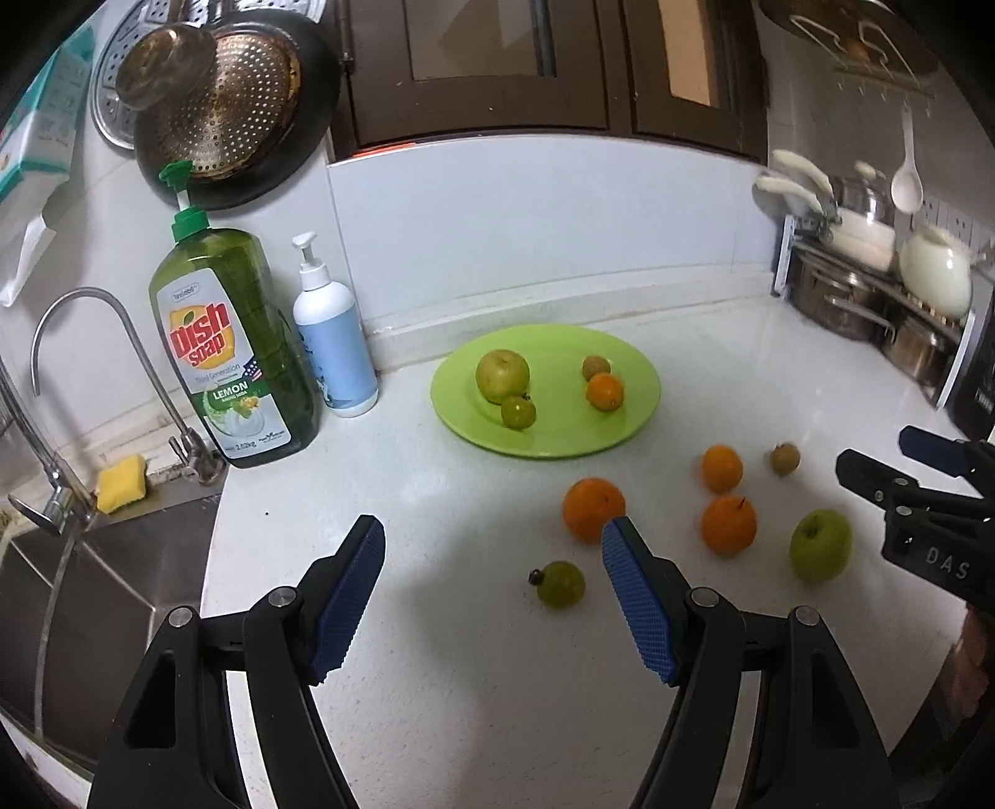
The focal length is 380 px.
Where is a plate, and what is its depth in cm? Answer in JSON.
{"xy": [635, 399], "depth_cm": 33.3}
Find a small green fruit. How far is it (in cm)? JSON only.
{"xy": [561, 584], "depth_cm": 19.7}
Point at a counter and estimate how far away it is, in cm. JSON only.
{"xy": [473, 685], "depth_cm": 17.4}
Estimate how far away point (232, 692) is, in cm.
15.8
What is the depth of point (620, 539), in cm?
9.9
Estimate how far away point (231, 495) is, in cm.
30.1
